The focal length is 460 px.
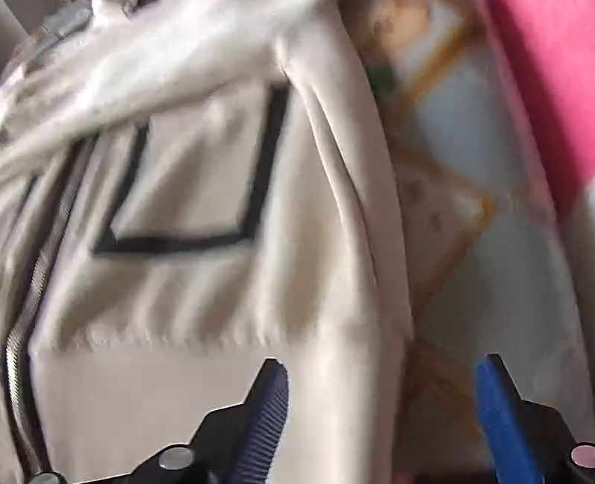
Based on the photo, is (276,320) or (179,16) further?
(179,16)

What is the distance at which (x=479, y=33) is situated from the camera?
227 mm

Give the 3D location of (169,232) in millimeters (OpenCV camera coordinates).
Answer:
(-66, -5, 234)

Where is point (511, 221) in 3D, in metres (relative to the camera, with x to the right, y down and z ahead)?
(0.083, -0.009, 0.167)

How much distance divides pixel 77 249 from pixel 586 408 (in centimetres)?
26.2

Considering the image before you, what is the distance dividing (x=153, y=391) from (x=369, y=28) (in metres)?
0.233

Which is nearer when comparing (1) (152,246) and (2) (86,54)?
(1) (152,246)

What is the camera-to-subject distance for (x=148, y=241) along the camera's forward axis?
234 millimetres

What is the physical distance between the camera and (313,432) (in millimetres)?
157

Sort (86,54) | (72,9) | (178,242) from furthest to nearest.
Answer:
(72,9), (86,54), (178,242)

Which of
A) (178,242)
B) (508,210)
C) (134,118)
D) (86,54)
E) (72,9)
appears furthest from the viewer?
(72,9)

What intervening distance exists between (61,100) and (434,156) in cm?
32.1

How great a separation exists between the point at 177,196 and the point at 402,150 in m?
0.120

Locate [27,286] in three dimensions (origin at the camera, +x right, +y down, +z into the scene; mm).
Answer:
(-173, 25, 260)

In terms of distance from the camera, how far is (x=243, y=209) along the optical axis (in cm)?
22.7

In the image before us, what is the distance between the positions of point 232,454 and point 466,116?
0.181 m

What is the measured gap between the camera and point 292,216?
212mm

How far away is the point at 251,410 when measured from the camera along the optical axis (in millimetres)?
91

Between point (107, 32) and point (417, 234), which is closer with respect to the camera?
point (417, 234)

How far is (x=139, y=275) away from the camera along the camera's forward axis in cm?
22.4

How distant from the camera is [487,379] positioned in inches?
3.70

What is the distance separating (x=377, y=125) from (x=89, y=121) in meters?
0.227

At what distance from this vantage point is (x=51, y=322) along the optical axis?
224 mm
